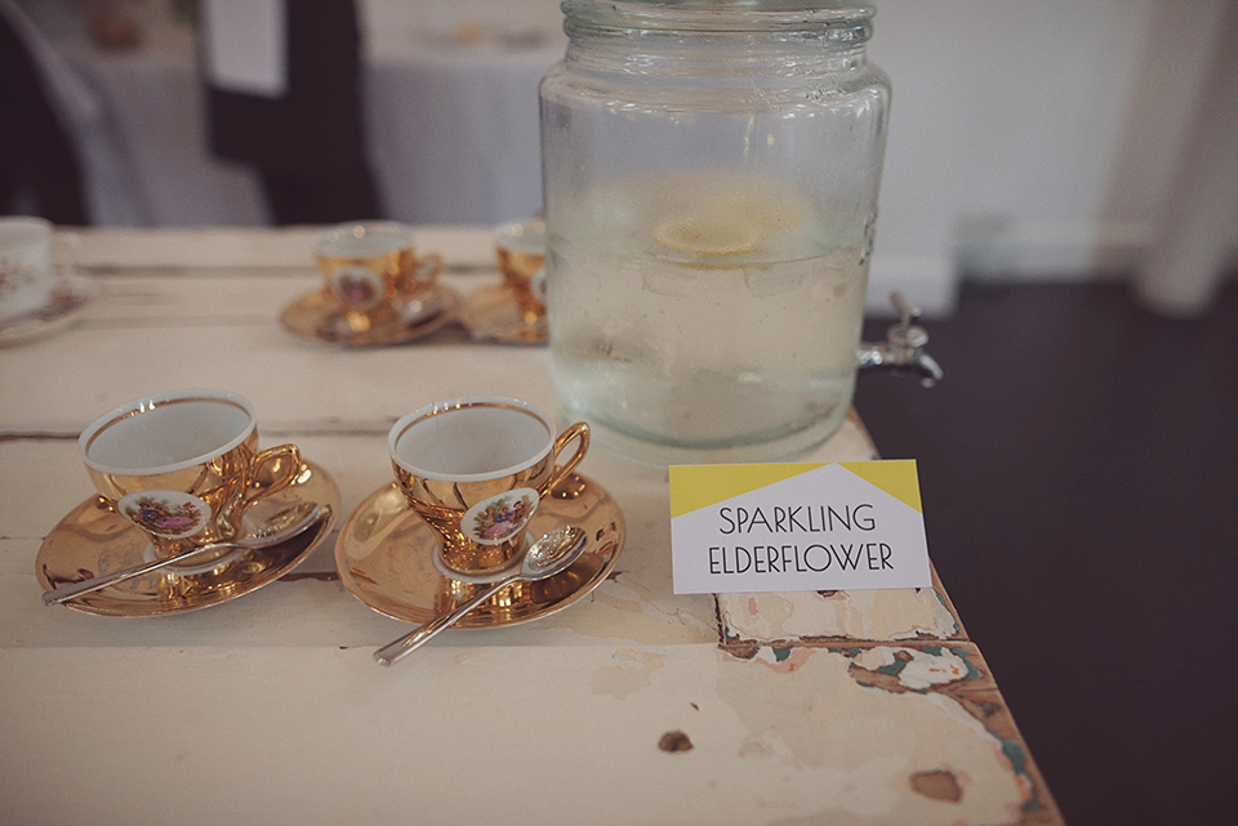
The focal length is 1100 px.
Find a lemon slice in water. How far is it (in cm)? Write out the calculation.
Pixel: (709, 233)
Edges: (654, 231), (765, 235)
Size in pixels = √((765 - 654)² + (235 - 231)²) = 111 px
Physical size ≈ 5.6 cm
Depth = focal length · physical size / size in pixels = 1100 · 5.6 / 111 = 55.5 cm
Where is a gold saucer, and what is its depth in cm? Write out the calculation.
Pixel: (187, 584)
Edges: (38, 579), (334, 522)
Size in pixels = √((334 - 38)² + (579 - 522)²) = 301 px
Physical size ≈ 14.4 cm
Depth = focal length · physical size / size in pixels = 1100 · 14.4 / 301 = 52.6 cm
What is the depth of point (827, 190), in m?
0.562
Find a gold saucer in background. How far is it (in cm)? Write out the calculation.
Pixel: (399, 331)
Edges: (281, 324), (454, 313)
Size in pixels = √((454 - 281)² + (324 - 313)²) = 173 px
Physical size ≈ 12.5 cm
Depth = focal length · physical size / size in pixels = 1100 · 12.5 / 173 = 79.5 cm
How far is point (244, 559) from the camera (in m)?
0.524
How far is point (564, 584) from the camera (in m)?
0.504
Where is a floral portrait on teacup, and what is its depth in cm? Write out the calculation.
Pixel: (165, 513)
Edges: (116, 504), (209, 518)
Size in pixels = √((209 - 116)² + (518 - 504)²) = 94 px
Physical size ≈ 4.2 cm
Depth = focal length · physical size / size in pixels = 1100 · 4.2 / 94 = 49.1 cm
